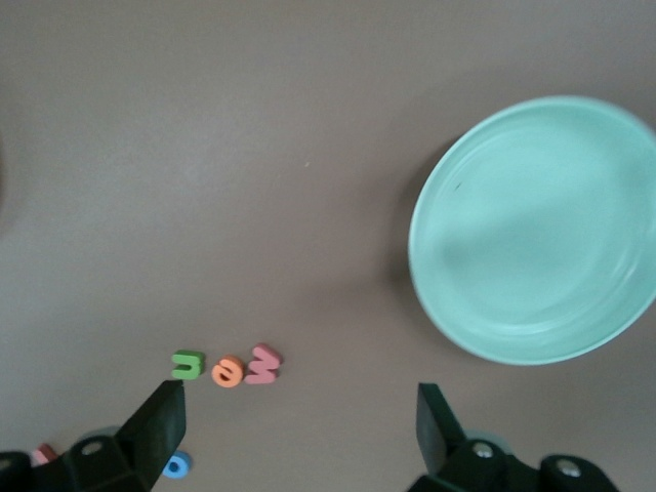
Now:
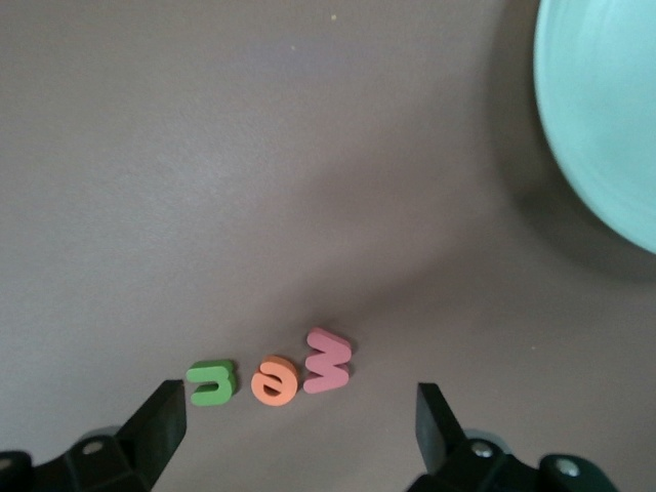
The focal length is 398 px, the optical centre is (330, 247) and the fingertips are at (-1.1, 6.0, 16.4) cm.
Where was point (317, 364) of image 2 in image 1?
[256, 366]
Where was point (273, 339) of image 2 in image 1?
[230, 344]
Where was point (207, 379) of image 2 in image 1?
[185, 363]
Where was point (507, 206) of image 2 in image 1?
[385, 279]
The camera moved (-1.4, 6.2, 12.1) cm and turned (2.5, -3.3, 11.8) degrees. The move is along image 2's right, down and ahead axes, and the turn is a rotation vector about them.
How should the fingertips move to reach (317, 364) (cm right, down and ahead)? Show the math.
Match in image 1: (256, 366)
Lens distortion: small
Without the rotation = (256, 366) rotated by (-2.5, 3.3, -11.8) degrees = (306, 395)
Parallax in y = 395 - 364 = 31 px
Pixels from centre = 395 - 247 = 148 px
Depth = (focal length * move down - pixels from centre * move ahead) / parallax = (398 * 6.2 - 148 * 12.1) / 31 = (2467.6 - 1790.8) / 31 = 676.8 / 31 = 21.8 cm
Right of the camera = (x - centre x) * depth / focal length = (317 - 330) * 21.8 / 398 = -0.7 cm
Down from the camera = (y - centre y) * depth / focal length = (364 - 247) * 21.8 / 398 = 6.4 cm
From the fingertips = (right, down, depth) - fingertips = (-0.7, 6.4, 21.8) - (-1.1, 6.0, 16.4) = (0.4, 0.4, 5.4) cm
Between the fingers? no
